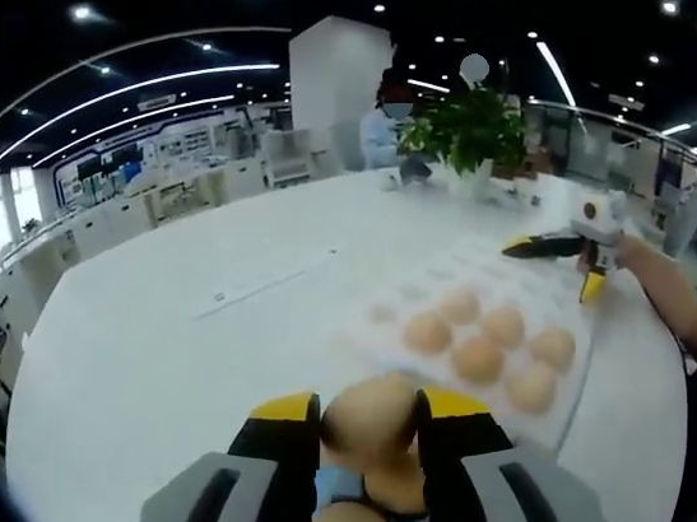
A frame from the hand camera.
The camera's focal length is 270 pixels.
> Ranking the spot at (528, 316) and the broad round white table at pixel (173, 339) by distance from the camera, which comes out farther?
the broad round white table at pixel (173, 339)
